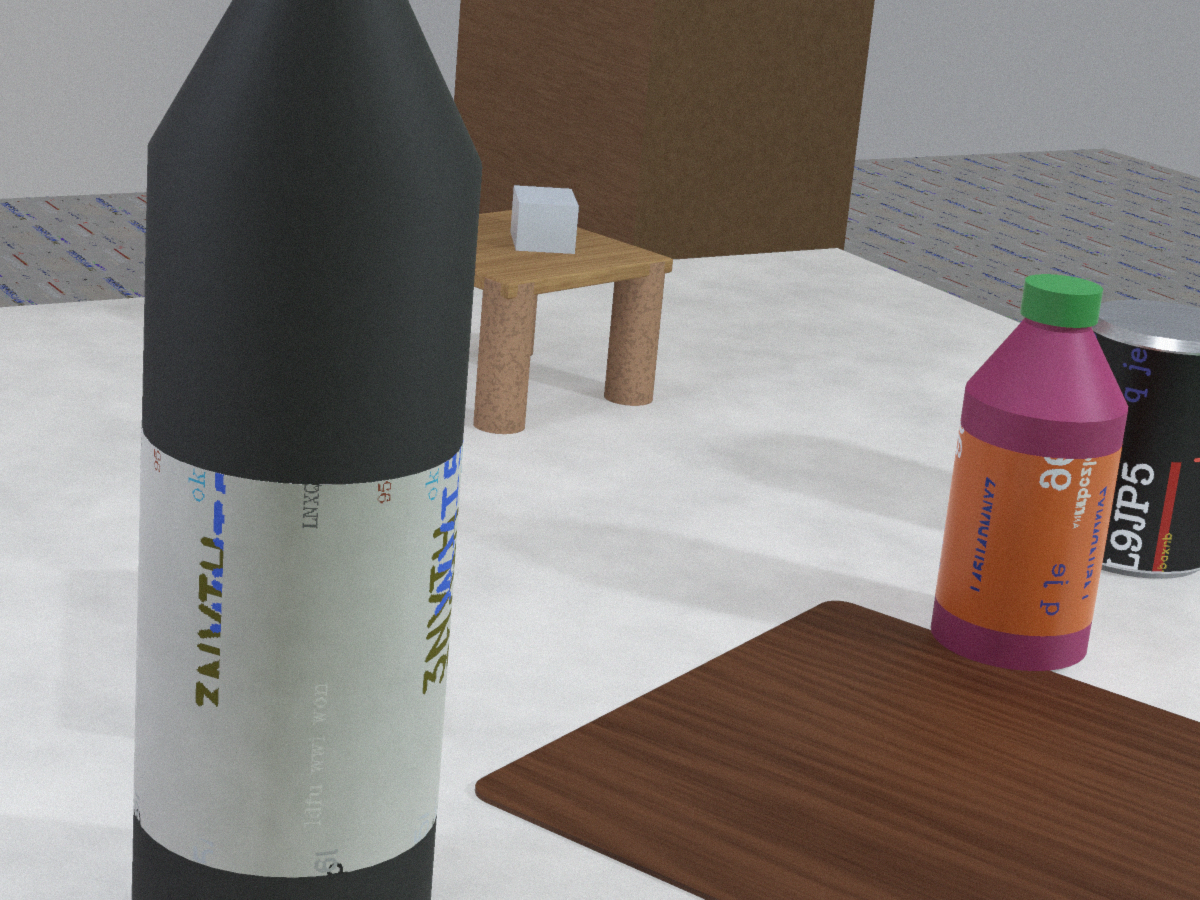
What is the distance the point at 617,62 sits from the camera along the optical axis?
381.0cm

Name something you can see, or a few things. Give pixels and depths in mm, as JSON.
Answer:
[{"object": "bottle", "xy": [1032, 488], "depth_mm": 873}, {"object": "can", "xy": [1155, 437], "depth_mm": 986}]

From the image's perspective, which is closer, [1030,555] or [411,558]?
[411,558]

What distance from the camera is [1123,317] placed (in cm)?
100.3

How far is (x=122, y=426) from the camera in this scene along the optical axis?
108.5cm

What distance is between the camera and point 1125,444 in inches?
39.03

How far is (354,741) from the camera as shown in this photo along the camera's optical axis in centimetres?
61.7

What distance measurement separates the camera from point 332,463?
1.926ft

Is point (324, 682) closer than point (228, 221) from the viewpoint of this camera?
No

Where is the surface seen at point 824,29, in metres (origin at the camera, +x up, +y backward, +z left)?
(0.720, -3.895, -0.384)

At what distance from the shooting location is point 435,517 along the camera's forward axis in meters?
0.614

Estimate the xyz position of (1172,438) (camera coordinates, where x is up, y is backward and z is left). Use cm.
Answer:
(0.5, -98.5, -24.8)

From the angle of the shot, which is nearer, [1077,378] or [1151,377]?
[1077,378]

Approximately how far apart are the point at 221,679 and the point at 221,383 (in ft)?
0.270

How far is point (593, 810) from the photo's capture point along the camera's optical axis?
756mm

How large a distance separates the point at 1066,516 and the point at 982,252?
15.467 ft

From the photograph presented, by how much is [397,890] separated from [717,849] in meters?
0.133

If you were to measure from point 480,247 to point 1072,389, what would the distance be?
15.17 inches
